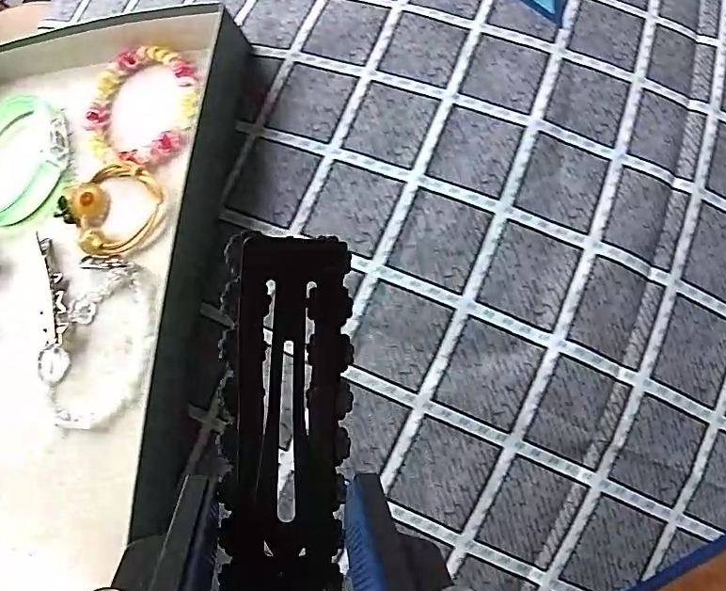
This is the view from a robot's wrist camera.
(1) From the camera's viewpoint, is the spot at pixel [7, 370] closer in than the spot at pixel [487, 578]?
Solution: Nope.
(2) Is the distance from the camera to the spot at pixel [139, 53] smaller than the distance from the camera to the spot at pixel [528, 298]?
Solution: Nope.
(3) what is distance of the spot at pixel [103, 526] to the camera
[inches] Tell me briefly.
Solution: About 9.2 in from the camera.
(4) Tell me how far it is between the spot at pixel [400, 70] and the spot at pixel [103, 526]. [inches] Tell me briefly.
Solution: Just about 10.0 in.
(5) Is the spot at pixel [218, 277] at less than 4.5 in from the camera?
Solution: Nope.
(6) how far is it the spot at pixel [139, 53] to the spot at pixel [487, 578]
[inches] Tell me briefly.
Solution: roughly 11.7 in
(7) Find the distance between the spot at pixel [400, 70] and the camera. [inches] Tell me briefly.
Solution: Depth: 10.0 in.
